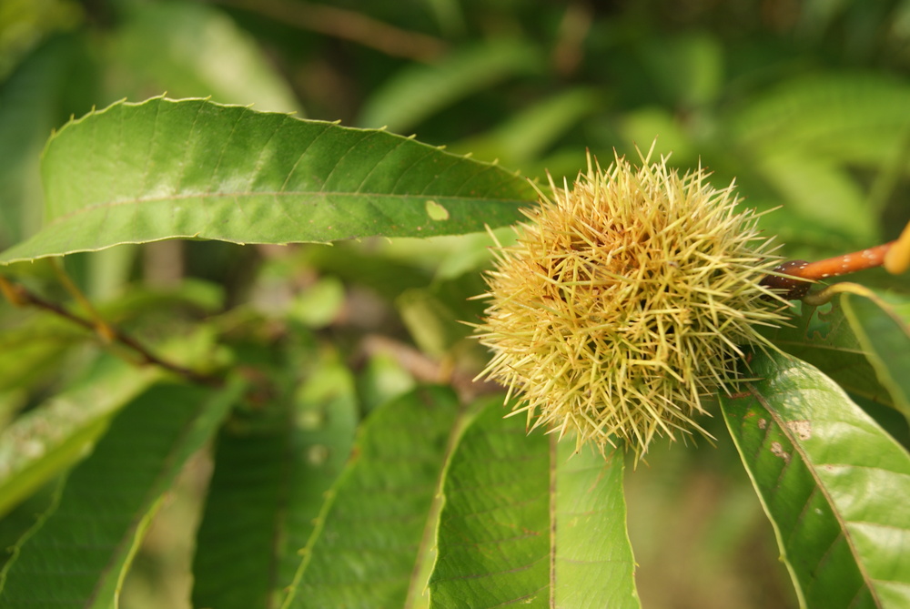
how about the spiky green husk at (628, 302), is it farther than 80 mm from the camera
yes
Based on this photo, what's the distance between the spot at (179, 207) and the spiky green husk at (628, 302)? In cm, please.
~9.6 cm
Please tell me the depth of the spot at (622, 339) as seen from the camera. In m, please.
~0.146 m
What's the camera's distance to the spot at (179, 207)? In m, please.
~0.165 m
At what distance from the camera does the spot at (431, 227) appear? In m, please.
~0.169 m
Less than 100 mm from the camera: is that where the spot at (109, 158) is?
no
